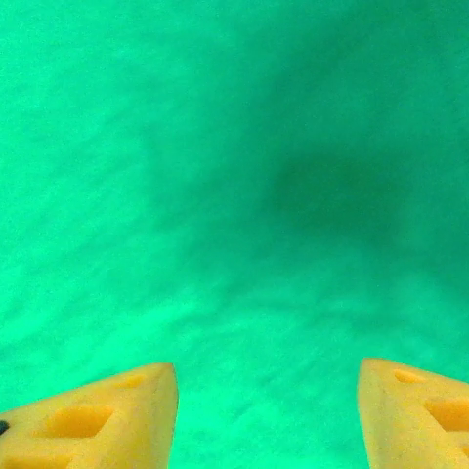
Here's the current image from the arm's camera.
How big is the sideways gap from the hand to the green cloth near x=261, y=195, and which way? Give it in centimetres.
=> Left: 0.1 centimetres.
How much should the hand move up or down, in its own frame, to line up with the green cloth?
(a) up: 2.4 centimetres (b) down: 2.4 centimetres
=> a
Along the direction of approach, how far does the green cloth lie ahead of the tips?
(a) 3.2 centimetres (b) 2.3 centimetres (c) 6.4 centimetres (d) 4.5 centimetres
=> c
